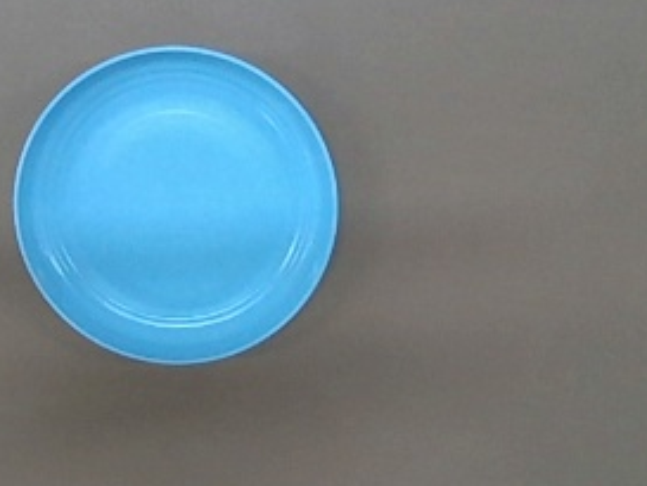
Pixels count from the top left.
- Any idea how far the spot at <10, 290> is from the spot at <252, 58> (inches)? Tell me briefly.
- Around 8.4 inches.
- Any idea how far the spot at <543, 328> is from the spot at <465, 169> (inches)? Tell me briefly.
- Around 4.7 inches.
- Any idea how far the spot at <41, 325> is from the spot at <382, 371> (inches)? Tell me briefly.
- Around 8.9 inches.
